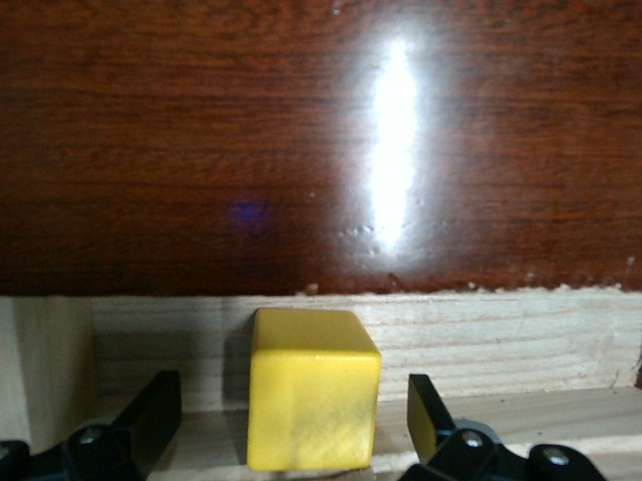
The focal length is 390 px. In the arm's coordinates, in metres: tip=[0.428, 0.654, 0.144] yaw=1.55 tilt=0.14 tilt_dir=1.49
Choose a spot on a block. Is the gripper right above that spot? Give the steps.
Block: pixel (315, 371)
Where the gripper would land: (298, 383)
Error right in the image ~ 0.006 m
Error up in the image ~ 0.014 m
Image right, in the arm's axes = (cos(yaw), sin(yaw)) = (cos(1.55), sin(1.55)) = (0.021, 1.000)
Image up, in the arm's axes = (-sin(yaw), cos(yaw)) = (-1.000, 0.021)
Move = error right * image right + error up * image up = 0.006 * (0.021, 1.000) + 0.014 * (-1.000, 0.021) = (-0.014, 0.006) m
Target = tip + move = (0.428, 0.654) + (-0.014, 0.006) = (0.414, 0.660) m
Distance to move = sqrt((-0.014)**2 + 0.006**2) = 0.015 m
Lined up (within 0.02 m)? 0.015 < 0.02, so yes
